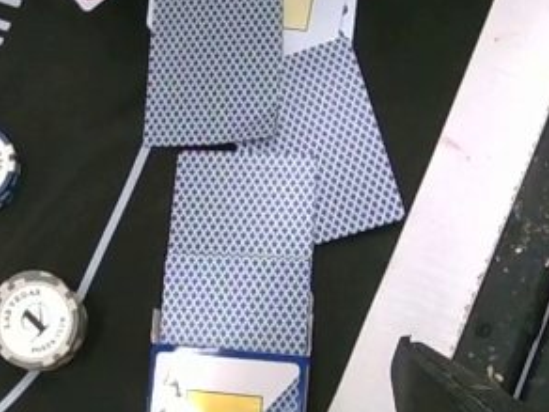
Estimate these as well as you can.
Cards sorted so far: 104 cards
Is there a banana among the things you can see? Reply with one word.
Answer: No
What is the direct line distance between point (202, 106) and the white chip near (36, 318)? (in mm) Return JSON.
Answer: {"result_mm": 122}
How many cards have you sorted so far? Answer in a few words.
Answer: 104 cards
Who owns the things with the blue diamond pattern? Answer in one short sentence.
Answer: I can't tell from the photo who owns them.
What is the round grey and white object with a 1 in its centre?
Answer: A poker chip
